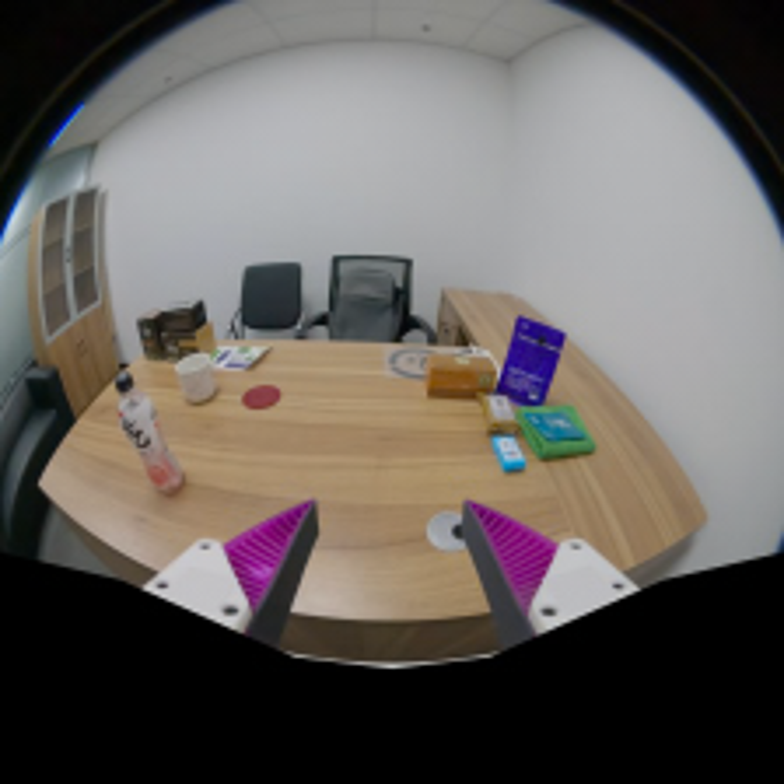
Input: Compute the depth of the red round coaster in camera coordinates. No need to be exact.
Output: 631 mm
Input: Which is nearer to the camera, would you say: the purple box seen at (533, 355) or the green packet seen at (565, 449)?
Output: The green packet
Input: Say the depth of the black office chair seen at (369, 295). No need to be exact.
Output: 1400 mm
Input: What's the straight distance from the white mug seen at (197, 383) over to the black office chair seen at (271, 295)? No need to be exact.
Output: 1198 mm
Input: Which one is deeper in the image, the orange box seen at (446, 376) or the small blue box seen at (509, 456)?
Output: The orange box
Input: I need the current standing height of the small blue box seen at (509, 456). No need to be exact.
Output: 22 mm
